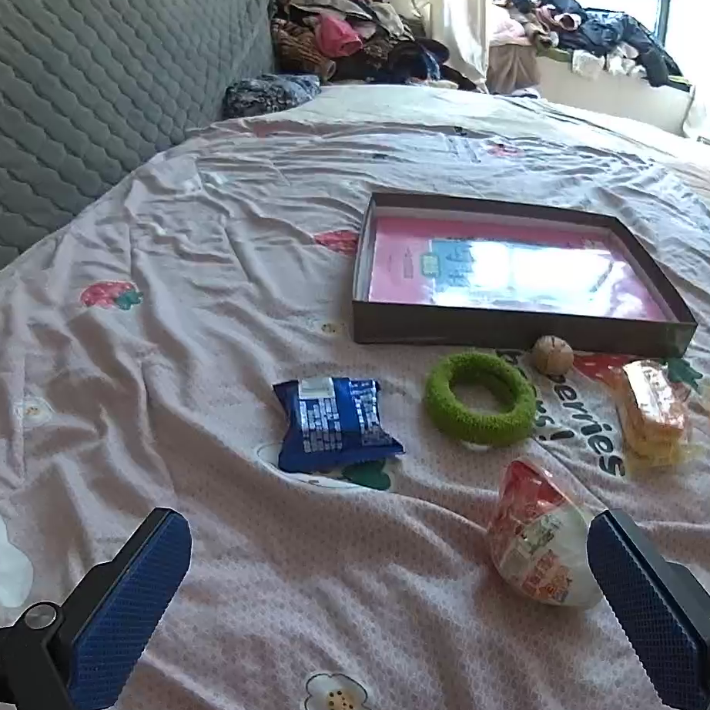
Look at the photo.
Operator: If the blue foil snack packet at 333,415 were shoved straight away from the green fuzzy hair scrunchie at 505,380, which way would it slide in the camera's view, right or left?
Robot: left
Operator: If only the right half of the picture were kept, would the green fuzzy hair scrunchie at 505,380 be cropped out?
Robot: no
